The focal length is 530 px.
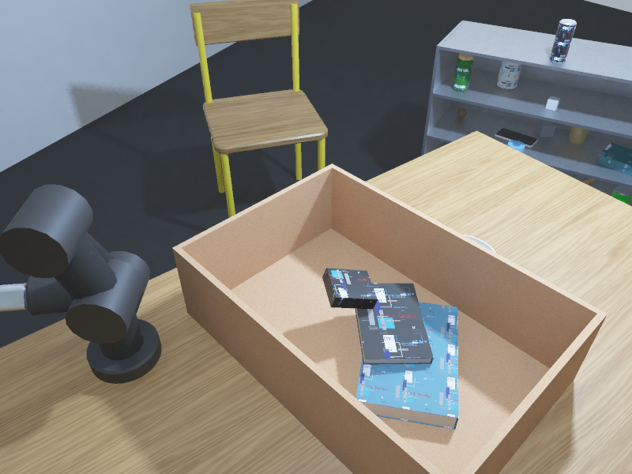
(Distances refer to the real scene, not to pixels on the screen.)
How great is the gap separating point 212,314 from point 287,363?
0.214 meters

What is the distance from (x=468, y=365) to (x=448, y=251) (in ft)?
0.684

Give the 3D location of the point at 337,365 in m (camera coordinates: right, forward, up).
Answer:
(0.039, 0.954, -0.229)

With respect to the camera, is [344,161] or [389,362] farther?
[344,161]

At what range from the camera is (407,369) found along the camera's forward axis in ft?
2.973

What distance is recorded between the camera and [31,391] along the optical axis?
0.919 m

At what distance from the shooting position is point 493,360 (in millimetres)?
960

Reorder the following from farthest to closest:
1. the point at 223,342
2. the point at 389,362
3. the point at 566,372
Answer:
the point at 223,342 > the point at 389,362 > the point at 566,372

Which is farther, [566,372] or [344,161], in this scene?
[344,161]

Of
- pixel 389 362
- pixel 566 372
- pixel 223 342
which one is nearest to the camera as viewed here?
pixel 566 372

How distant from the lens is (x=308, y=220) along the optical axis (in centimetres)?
117.4

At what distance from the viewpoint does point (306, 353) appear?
0.974 meters

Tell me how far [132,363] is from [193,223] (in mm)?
1478

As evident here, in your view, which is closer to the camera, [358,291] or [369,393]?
[369,393]

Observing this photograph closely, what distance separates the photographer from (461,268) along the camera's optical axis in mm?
995

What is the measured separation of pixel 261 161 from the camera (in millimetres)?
2749

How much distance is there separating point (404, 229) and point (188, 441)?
0.552 m

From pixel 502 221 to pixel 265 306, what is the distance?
1.997 ft

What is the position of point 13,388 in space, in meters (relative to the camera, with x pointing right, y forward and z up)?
(-0.523, 0.924, -0.261)

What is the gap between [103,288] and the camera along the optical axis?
0.834 m

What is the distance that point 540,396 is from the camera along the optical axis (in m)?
0.730

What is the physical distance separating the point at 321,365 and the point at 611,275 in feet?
2.153

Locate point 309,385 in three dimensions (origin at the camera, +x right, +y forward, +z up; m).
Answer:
(-0.010, 0.776, -0.215)
